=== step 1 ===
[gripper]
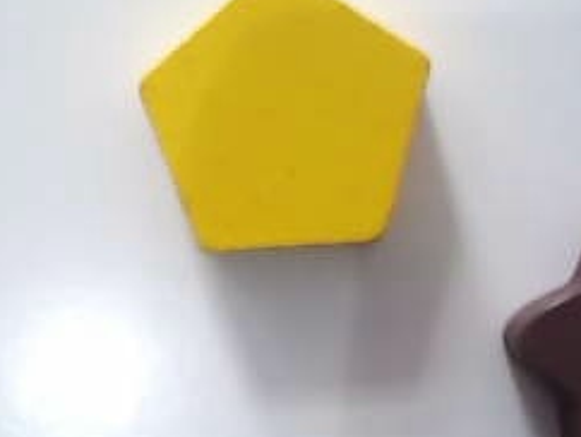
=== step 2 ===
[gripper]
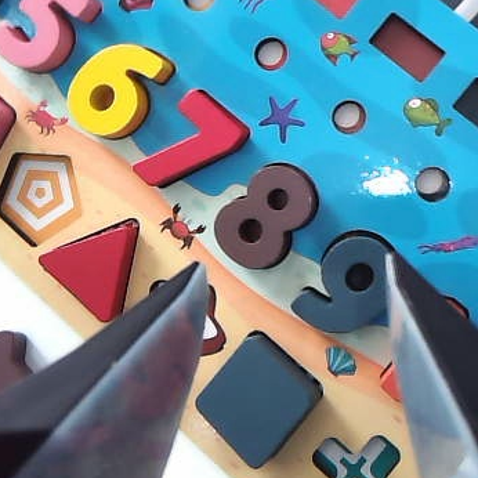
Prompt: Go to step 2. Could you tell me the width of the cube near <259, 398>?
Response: 33 millimetres

